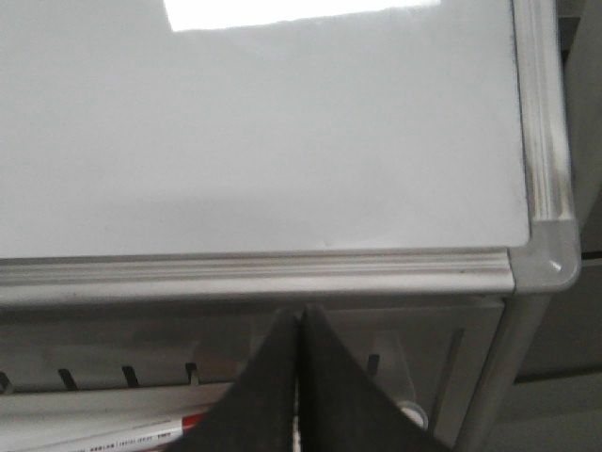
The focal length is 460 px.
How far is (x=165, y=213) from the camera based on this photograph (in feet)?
0.636

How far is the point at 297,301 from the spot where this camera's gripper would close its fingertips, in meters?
0.079

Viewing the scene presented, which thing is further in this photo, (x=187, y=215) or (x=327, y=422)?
(x=187, y=215)

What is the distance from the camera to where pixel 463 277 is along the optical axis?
0.192 meters

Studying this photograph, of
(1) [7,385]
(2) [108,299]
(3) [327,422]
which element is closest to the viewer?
(3) [327,422]

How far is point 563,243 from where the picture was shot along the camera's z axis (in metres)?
0.195

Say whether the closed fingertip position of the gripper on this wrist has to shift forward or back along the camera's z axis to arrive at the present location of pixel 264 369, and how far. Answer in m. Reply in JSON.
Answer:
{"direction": "back", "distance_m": 0.034}

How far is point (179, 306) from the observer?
0.194 m

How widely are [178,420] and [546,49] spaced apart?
29.1 centimetres

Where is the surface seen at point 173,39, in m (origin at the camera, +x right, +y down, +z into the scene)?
(-0.056, -0.076, 0.199)

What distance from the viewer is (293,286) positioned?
0.191 metres

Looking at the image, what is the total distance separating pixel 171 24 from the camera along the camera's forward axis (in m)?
0.200

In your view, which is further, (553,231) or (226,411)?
(553,231)

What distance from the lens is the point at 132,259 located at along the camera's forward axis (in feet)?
0.632

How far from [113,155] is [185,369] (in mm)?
163

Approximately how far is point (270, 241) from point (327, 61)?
0.082 metres

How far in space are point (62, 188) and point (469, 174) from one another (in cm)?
17.2

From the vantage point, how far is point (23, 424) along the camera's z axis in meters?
0.297

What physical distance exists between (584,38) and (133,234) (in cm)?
20.9

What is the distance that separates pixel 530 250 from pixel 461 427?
0.609ft

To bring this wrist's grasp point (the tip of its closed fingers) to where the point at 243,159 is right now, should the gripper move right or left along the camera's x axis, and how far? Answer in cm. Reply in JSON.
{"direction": "left", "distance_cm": 2.7}

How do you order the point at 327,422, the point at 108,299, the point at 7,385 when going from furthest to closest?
the point at 7,385, the point at 108,299, the point at 327,422

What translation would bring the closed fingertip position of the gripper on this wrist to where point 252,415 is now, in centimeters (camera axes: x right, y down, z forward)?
(-0.8, -0.2, -4.8)

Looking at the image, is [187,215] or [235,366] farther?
[235,366]

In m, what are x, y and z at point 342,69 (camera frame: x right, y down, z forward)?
(0.017, -0.064, 0.202)

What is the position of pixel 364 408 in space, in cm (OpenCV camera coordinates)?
(0.9, 3.0, 7.2)

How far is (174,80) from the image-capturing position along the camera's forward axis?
7.79 inches
